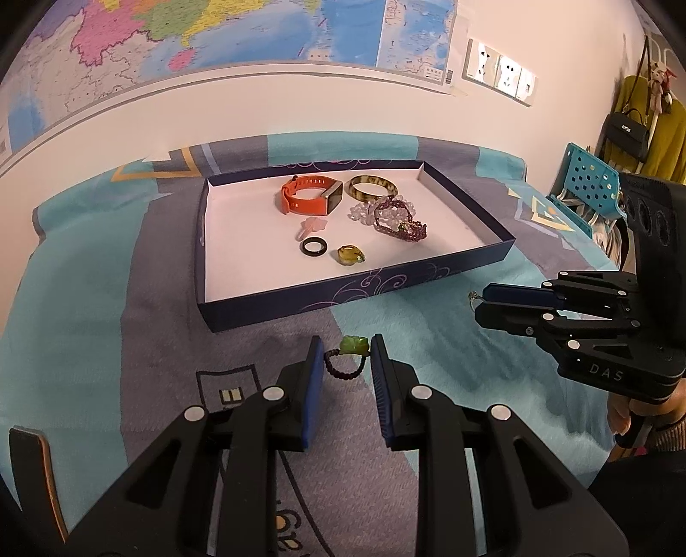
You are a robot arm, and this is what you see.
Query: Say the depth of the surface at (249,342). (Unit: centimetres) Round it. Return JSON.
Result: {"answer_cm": 16}
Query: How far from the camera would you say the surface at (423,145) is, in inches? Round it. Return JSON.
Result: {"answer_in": 16}
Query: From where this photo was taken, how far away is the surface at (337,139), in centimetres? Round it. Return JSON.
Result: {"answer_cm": 36}
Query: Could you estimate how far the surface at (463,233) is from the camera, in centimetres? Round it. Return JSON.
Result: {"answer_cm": 28}
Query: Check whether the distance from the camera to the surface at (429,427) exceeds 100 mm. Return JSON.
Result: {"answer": false}
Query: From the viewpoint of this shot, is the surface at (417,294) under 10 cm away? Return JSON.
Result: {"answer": false}
